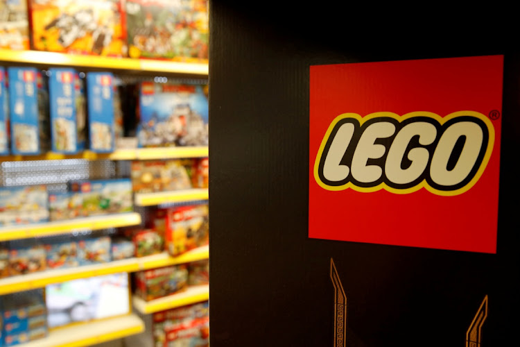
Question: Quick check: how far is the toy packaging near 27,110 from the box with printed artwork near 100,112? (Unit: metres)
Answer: Somewhere around 0.22m.

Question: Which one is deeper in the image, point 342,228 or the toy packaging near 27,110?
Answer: The toy packaging near 27,110 is the more distant one.

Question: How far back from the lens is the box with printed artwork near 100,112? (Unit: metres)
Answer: Roughly 2.00m from the viewpoint.

